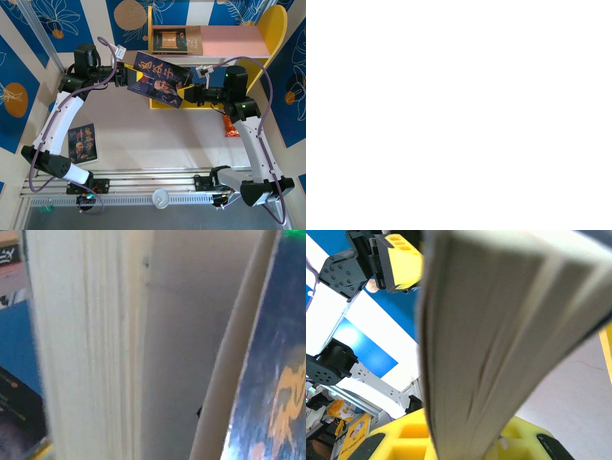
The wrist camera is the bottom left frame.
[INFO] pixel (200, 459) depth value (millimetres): 69
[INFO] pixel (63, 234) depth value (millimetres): 73
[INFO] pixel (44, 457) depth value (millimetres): 435
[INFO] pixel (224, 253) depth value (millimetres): 84
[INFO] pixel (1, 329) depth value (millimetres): 552
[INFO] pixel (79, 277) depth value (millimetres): 71
